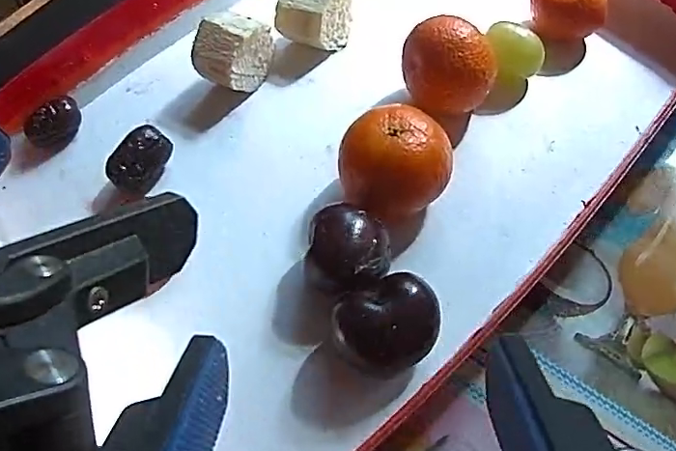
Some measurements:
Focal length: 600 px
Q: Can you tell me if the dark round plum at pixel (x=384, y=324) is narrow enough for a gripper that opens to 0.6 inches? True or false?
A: False
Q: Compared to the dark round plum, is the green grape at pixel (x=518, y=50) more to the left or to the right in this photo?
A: Right
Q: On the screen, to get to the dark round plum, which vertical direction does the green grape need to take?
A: Down
